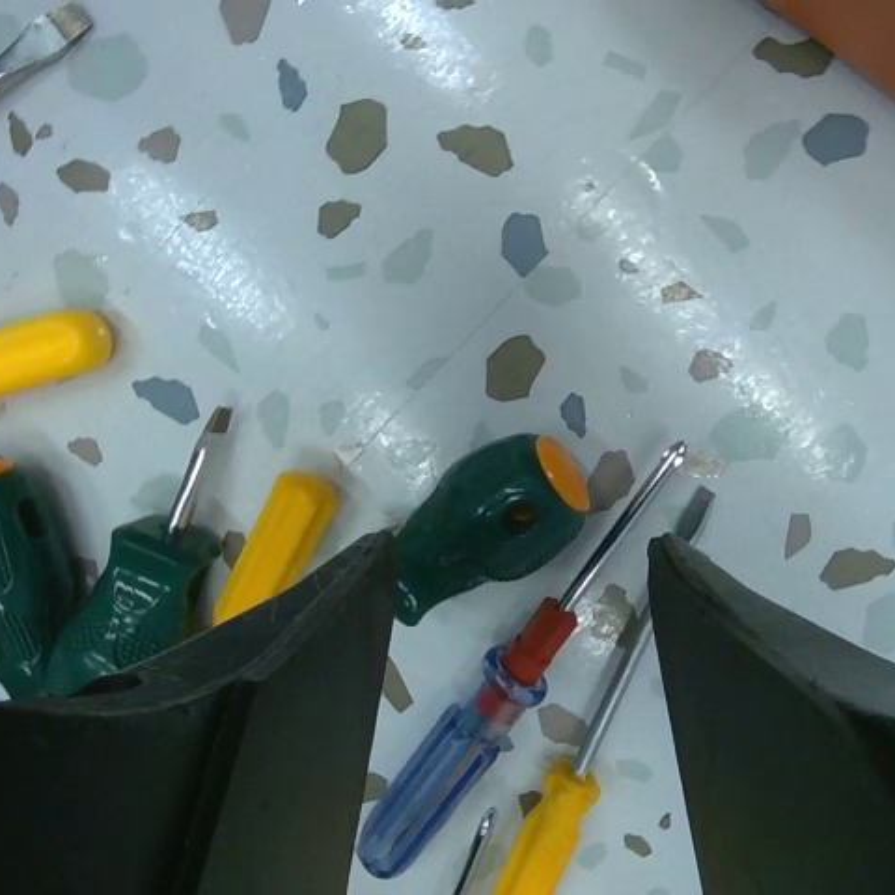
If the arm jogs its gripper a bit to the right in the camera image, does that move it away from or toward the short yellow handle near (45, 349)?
Away from.
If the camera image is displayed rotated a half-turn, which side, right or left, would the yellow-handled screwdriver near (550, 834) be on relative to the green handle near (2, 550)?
Left.
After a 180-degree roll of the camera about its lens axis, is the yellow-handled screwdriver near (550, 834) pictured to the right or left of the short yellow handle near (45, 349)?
Left.
